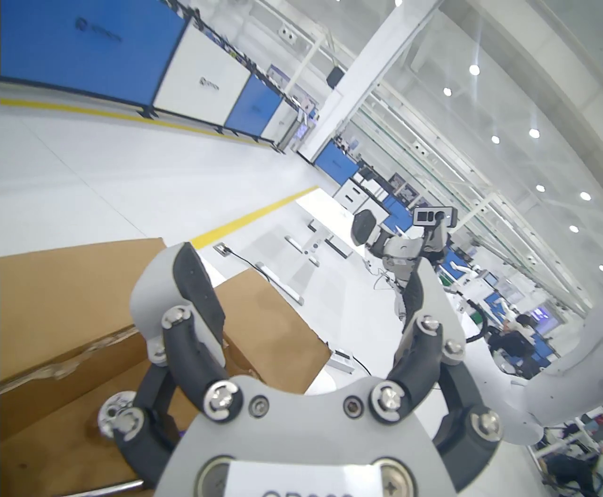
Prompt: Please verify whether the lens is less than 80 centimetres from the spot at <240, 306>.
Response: yes

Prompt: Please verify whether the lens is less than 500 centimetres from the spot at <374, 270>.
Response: yes

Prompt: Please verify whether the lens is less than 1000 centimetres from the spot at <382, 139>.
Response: yes

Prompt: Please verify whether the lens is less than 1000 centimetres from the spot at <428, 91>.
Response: yes

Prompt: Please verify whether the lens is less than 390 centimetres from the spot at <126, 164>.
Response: yes

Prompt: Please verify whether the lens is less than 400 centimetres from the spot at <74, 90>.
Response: yes

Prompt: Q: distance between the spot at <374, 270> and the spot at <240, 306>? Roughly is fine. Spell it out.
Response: three hundred fifty-four centimetres

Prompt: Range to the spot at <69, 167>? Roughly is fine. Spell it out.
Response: one hundred twenty-seven centimetres

